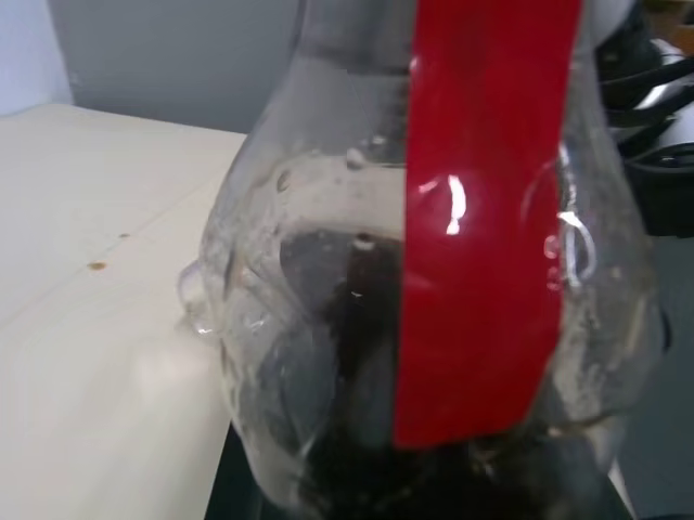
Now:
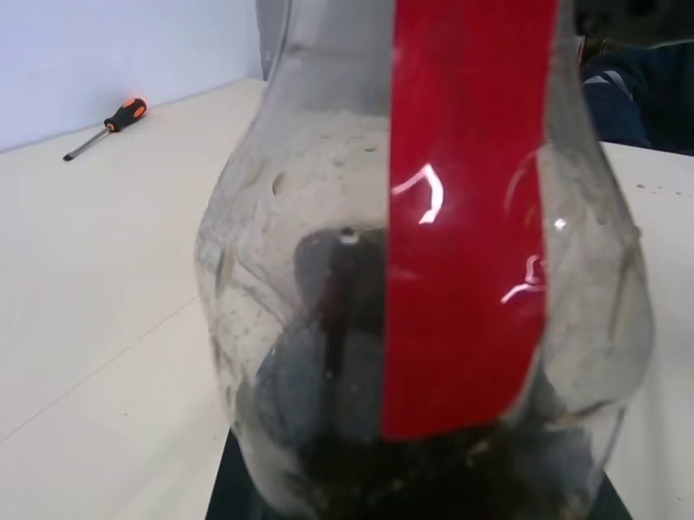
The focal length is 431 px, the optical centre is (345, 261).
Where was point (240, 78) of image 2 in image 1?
[44, 102]
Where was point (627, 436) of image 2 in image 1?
hidden
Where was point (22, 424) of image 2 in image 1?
out of view
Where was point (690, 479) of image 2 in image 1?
hidden
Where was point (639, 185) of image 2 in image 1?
hidden
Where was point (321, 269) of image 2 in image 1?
moved
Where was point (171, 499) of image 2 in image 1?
out of view
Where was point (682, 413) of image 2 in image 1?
hidden
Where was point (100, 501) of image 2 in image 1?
out of view
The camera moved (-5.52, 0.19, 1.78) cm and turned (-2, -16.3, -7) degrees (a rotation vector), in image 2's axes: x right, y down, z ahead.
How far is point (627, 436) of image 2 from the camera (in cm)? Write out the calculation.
In image 1: hidden, so can't triangulate
Depth by eye ≈ 21.5 cm
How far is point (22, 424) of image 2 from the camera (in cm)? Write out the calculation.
In image 1: out of view, so can't triangulate
Depth by eye ≈ 21.5 cm
